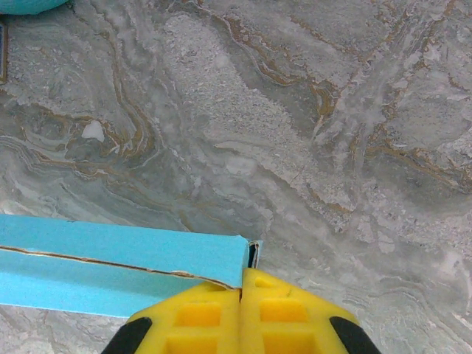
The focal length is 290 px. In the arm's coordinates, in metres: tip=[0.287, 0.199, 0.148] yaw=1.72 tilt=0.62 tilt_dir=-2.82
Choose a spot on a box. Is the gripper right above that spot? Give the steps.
Box: at (110, 262)
Where the gripper would land: (260, 251)
Error right in the image ≈ -0.042 m
Error up in the image ≈ 0.008 m, after correcting for the viewing angle (in raw pixels, the point is below the landing spot)
Image right, in the arm's axes = (cos(yaw), sin(yaw)) = (cos(1.72), sin(1.72)) = (-0.149, 0.989)
Image up, in the arm's axes = (-sin(yaw), cos(yaw)) = (-0.989, -0.149)
Move = error right · image right + error up · image up = -0.042 · (-0.149, 0.989) + 0.008 · (-0.989, -0.149) = (-0.002, -0.043) m
New position = tip + move = (0.287, 0.199) + (-0.002, -0.043) = (0.285, 0.156) m
Length of the move = √((-0.002)² + (-0.043)²) = 0.043 m
Lined up (within 0.02 m)? 0.043 ≥ 0.02, so no
